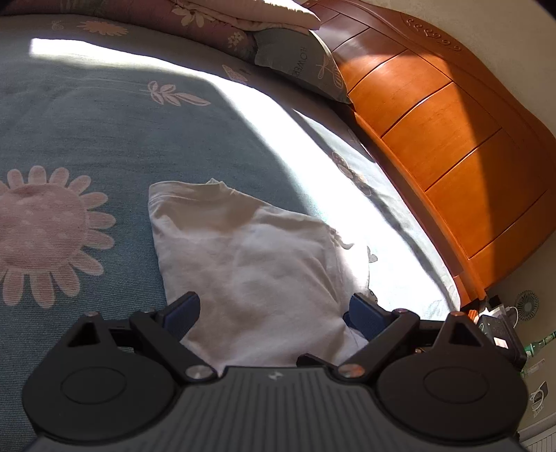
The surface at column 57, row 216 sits 157 mm from the camera.
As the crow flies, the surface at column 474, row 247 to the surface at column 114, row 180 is 898 mm.
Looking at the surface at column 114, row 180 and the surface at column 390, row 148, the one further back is the surface at column 390, row 148.
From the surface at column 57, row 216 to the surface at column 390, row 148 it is 972 mm.
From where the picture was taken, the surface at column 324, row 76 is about 838 mm away.
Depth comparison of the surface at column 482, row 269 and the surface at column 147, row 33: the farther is the surface at column 482, row 269.
